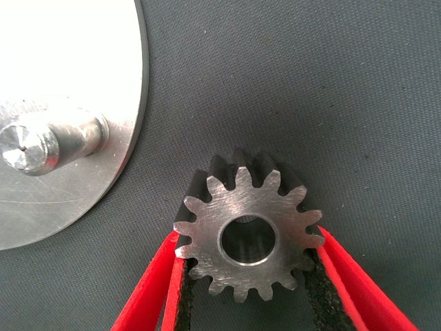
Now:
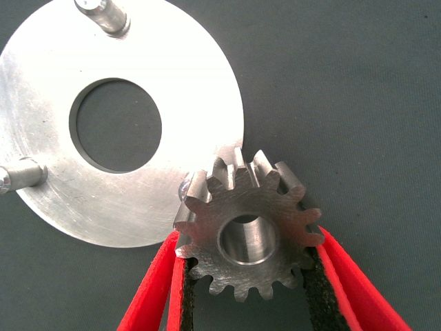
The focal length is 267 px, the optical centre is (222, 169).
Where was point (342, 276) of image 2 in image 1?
on the gripper
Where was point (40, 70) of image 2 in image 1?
out of view
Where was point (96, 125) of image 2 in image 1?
out of view
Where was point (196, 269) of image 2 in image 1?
on the gripper
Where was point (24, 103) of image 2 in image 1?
out of view
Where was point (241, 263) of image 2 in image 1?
moved
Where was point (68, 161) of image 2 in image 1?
out of view
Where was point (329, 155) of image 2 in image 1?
[306, 54]
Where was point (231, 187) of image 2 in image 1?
moved
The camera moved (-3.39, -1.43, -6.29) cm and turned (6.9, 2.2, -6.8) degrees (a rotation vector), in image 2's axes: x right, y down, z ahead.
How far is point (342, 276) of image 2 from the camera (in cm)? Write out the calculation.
Match in image 1: it moves with the camera, so can't triangulate
Depth ≈ 7.1 cm
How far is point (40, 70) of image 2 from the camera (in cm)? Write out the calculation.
Match in image 1: out of view, so can't triangulate
Depth ≈ 13.6 cm
